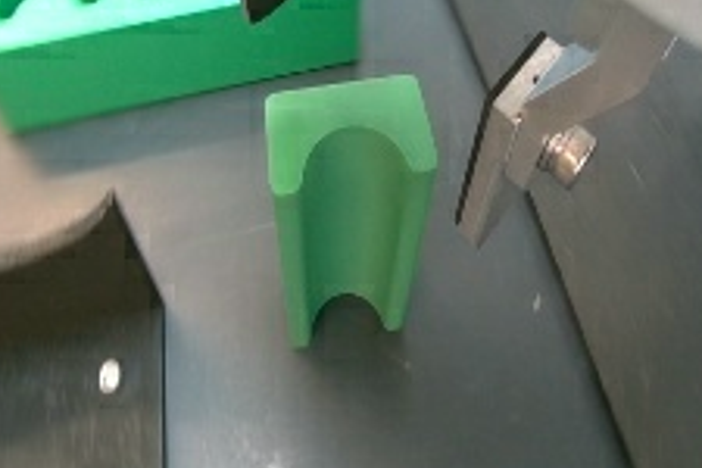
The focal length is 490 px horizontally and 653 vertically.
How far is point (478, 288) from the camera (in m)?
0.260
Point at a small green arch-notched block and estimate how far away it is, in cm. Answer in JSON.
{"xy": [354, 166], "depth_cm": 19.2}
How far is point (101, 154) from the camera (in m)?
0.298
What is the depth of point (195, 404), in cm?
23.1
